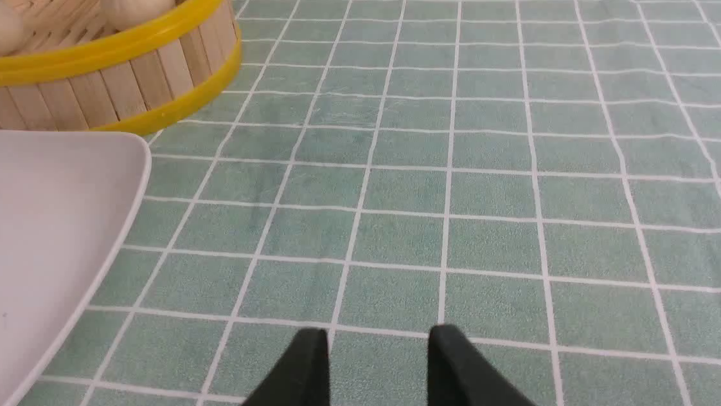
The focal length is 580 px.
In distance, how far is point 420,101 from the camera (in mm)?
405

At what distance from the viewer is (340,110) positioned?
0.40m

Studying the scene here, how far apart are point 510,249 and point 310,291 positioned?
0.339 feet

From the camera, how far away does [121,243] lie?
28.6 centimetres

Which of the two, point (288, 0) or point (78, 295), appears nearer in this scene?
point (78, 295)

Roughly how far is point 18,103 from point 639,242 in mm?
363

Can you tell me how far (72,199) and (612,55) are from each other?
37.7cm

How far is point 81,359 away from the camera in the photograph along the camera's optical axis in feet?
0.86

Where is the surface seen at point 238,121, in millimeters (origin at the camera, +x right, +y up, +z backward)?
(-84, 56, -402)

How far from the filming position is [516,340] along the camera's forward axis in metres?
0.26

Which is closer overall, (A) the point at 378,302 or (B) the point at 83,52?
(A) the point at 378,302

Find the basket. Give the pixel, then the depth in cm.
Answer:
(90, 87), 36.1 cm

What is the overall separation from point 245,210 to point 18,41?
0.25 metres

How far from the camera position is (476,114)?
15.32 inches

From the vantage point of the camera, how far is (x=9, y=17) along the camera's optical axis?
42.6cm

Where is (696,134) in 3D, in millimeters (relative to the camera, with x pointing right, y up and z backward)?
(202, 41, -355)

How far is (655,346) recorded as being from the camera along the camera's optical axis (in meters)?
0.25

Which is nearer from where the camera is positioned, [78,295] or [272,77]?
[78,295]
